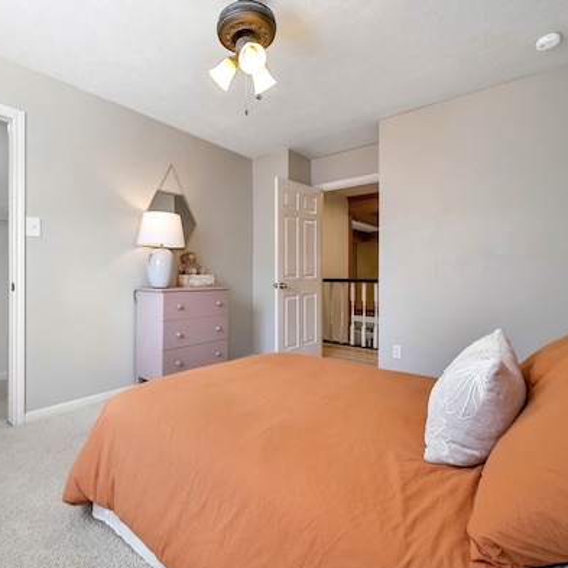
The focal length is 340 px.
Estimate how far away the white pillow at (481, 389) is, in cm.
82.6
